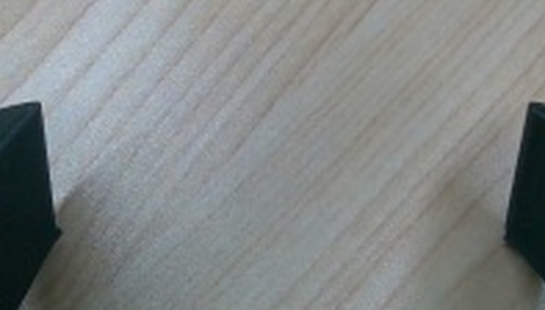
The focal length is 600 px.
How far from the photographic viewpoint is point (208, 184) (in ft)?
0.354

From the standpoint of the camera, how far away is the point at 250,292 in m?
0.101

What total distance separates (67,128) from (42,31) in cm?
2.3

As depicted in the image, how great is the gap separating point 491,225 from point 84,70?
8.1cm

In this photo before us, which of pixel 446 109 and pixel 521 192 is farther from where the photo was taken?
pixel 446 109

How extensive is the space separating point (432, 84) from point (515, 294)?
4.1cm

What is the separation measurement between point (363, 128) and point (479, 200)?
0.024 metres

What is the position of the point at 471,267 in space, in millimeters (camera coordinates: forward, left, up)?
(105, -34, -19)

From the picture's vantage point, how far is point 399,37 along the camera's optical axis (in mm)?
123

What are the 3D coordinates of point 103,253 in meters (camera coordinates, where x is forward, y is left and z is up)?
(0.102, 0.029, -0.017)

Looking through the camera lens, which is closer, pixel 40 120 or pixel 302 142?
pixel 40 120

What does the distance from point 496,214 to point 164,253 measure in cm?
5.9

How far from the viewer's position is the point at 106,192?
10.6cm

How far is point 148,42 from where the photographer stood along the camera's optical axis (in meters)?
0.119

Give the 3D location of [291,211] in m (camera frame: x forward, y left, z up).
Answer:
(0.107, -0.003, -0.010)

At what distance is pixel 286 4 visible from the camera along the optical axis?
125mm

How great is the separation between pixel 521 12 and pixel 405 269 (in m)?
0.061

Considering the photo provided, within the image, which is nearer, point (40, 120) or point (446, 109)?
point (40, 120)

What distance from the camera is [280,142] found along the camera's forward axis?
112 mm

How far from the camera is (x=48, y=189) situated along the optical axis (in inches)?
3.57

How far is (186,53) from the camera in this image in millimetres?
119
